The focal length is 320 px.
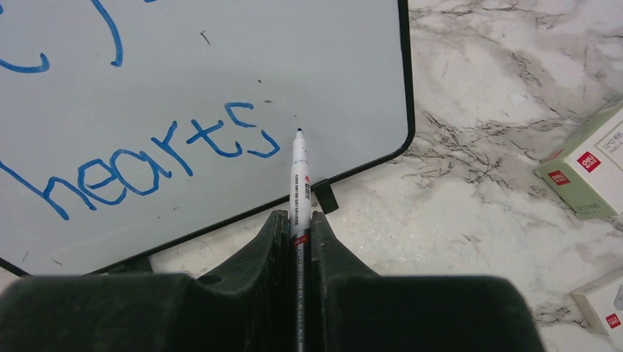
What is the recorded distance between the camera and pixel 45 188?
0.184 m

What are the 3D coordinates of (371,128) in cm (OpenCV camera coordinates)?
(4.0, -3.4, 21.9)

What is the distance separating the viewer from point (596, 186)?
23.2cm

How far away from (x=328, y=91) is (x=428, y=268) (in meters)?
0.163

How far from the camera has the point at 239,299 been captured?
0.044m

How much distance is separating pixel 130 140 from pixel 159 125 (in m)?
0.019

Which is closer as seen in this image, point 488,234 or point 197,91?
point 197,91

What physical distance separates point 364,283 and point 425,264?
0.246 meters

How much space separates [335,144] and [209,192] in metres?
0.092

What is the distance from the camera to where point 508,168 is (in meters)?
0.271

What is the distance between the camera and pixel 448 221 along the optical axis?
0.863ft

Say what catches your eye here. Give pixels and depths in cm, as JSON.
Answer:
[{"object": "white marker", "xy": [300, 168], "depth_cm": 16.5}]

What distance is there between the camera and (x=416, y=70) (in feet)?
0.961

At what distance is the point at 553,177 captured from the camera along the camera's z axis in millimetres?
255

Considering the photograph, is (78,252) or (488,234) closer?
(78,252)

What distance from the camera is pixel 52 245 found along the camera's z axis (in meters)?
0.211

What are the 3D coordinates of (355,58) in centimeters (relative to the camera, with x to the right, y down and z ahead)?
(2.5, -6.9, 18.4)

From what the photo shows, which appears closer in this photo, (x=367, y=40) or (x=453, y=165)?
(x=367, y=40)
